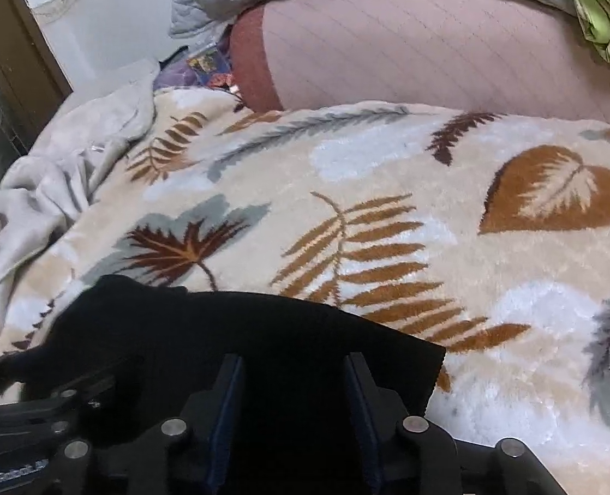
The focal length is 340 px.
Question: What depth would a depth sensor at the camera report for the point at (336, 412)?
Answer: 4.5 in

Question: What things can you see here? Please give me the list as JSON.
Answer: ["black fabric item", "leaf-patterned blanket", "pink cushioned item with a darker edge", "crumpled light grey cloth", "green fabric", "gripper fingers"]

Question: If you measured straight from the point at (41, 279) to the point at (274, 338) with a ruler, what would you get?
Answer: 11.7 in

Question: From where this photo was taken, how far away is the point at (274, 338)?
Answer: 5.5 in

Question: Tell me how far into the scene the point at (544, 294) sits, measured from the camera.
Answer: 6.1 in

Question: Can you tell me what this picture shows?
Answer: A gripper's dark fingers reach toward a black piece of fabric lying on a soft, leaf-patterned blanket, with a pink cushioned item and other cloths behind it.

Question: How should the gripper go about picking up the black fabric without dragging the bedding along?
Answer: Pinch just a fold of the black fabric and lift it slowly straight up, keeping the fingertips from catching the blanket underneath.

